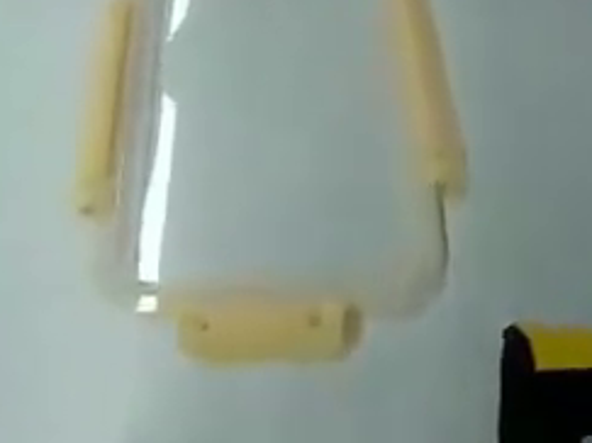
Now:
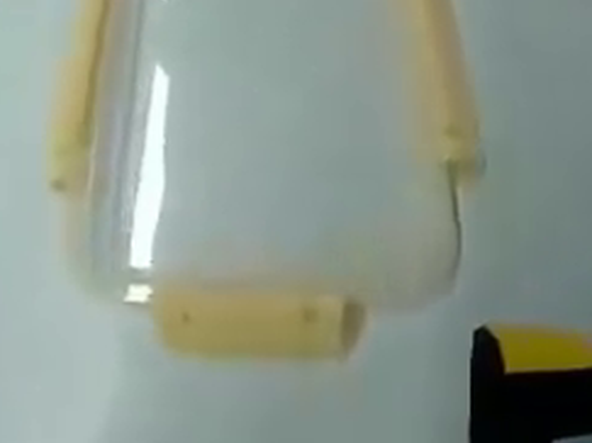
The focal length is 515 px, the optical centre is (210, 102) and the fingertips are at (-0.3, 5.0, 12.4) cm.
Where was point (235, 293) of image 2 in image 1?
[245, 303]
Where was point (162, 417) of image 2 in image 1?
[180, 414]
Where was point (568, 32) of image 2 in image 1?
[549, 64]
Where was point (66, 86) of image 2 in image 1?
[88, 121]
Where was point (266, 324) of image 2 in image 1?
[276, 330]
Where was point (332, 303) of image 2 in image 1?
[334, 310]
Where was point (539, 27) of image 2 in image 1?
[521, 60]
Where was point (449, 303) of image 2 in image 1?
[440, 310]
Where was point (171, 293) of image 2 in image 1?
[186, 304]
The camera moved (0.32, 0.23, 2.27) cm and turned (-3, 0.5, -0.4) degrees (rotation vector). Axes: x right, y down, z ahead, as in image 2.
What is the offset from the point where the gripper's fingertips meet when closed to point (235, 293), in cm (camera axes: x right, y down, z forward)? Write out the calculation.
In image 1: (245, 303)
Lens distortion: too large to triangulate
Depth ≈ 16.6 cm
Right of the camera ≈ 0.8 cm
Down from the camera ≈ 6.5 cm
Offset = (right, down, depth) − fingertips = (0.8, 6.5, 16.6) − (-0.3, 5.0, 12.4) = (1.1, 1.5, 4.2) cm
Between the fingers? no
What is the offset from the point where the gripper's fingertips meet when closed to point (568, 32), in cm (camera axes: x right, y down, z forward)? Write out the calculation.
In image 1: (549, 64)
Lens distortion: too large to triangulate
Depth ≈ 18.4 cm
Right of the camera ≈ 15.7 cm
Down from the camera ≈ -3.0 cm
Offset = (right, down, depth) − fingertips = (15.7, -3.0, 18.4) − (-0.3, 5.0, 12.4) = (16.0, -8.0, 6.0) cm
Between the fingers? no
